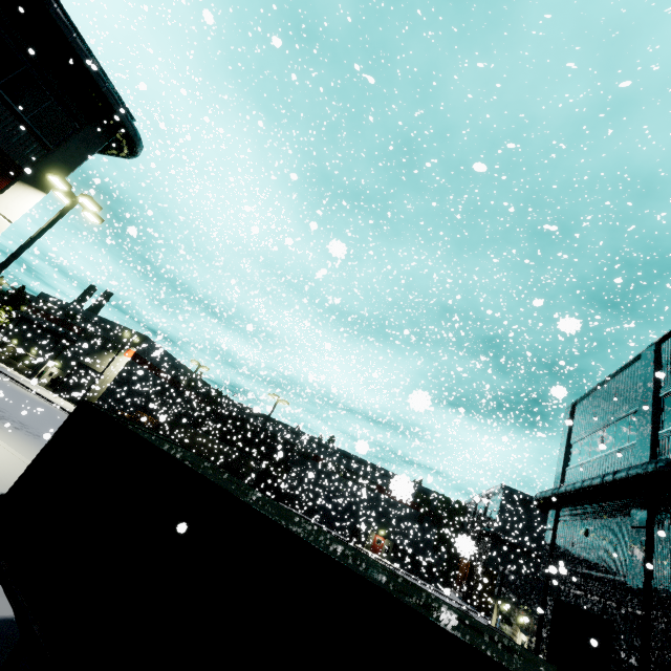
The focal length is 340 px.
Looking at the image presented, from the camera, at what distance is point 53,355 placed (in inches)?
1751

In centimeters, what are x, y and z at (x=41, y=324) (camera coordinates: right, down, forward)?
(-4057, -152, 4628)

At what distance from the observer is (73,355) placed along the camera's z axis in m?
44.2

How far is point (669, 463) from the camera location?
1003cm

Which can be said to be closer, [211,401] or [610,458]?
[610,458]

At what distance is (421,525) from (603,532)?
38186 millimetres

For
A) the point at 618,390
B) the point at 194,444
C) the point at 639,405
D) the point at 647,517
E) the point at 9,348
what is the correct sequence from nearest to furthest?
the point at 647,517, the point at 639,405, the point at 618,390, the point at 194,444, the point at 9,348

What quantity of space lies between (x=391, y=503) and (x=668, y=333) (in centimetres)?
4366

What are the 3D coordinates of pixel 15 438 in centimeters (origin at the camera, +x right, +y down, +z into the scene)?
(-1541, 497, 1614)

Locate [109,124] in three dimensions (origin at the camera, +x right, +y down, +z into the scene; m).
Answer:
(-10.15, -9.49, 15.07)

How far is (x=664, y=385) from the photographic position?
13.0 meters

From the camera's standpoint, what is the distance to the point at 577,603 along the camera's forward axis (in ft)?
46.0

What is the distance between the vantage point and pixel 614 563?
1250cm

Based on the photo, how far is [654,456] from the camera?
12.1 meters

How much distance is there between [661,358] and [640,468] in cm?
567

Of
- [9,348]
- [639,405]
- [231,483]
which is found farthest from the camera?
[9,348]

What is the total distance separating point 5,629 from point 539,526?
183 ft

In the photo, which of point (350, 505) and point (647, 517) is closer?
point (647, 517)

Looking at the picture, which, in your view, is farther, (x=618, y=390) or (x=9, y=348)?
(x=9, y=348)

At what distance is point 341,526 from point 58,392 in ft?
137

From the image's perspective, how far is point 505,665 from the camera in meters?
2.38

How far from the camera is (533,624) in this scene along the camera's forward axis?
16.7 m

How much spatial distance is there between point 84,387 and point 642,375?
52318 millimetres
